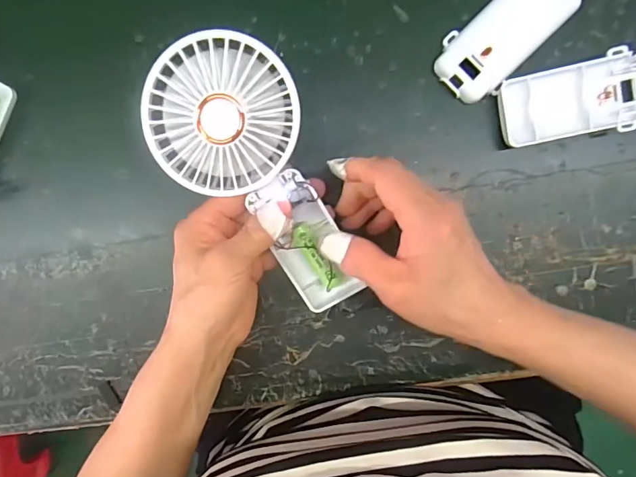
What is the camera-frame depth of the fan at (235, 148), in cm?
27.2
